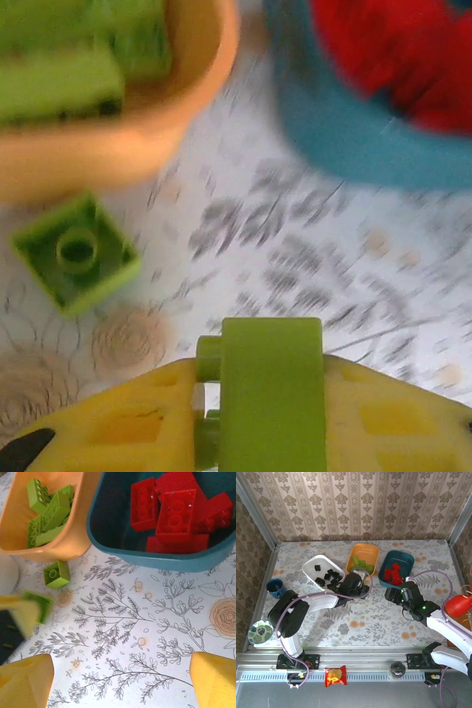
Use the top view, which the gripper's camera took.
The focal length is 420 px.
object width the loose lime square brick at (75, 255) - 1.2in
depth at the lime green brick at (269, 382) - 2.9in
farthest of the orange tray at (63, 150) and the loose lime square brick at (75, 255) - the loose lime square brick
